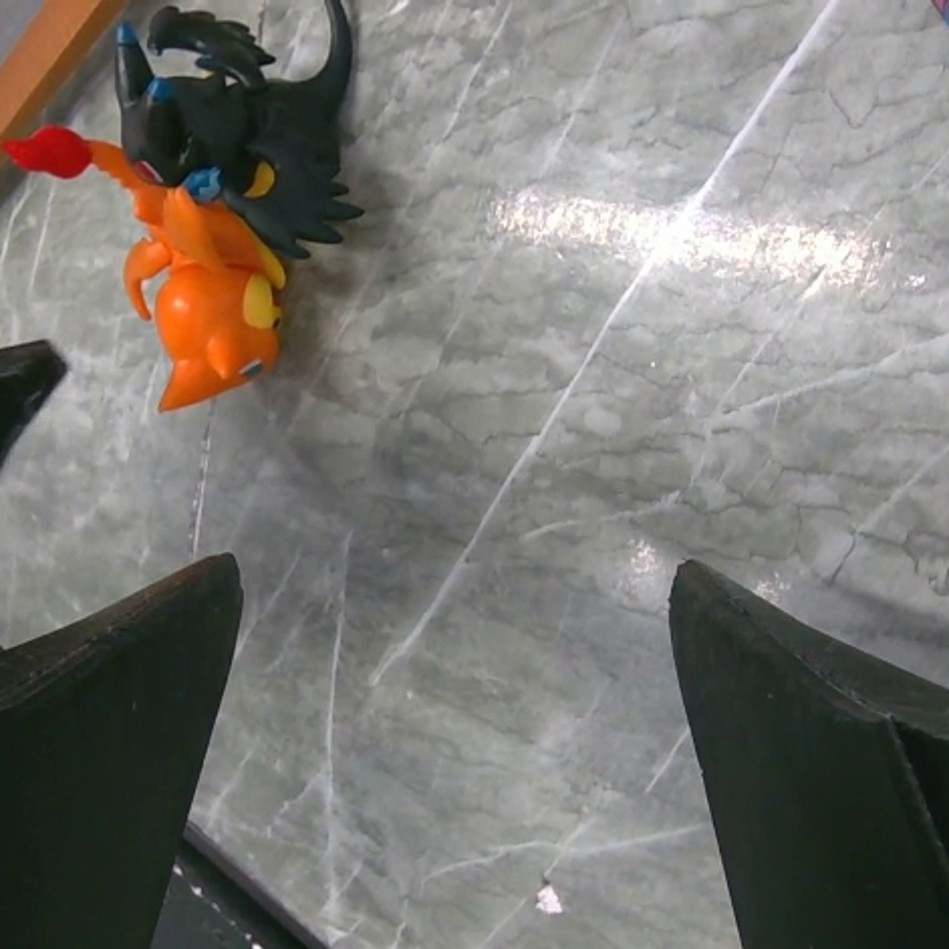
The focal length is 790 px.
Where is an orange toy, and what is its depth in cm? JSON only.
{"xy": [216, 297], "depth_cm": 23.2}
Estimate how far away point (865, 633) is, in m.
0.166
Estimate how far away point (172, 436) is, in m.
0.304
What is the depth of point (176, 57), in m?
0.280
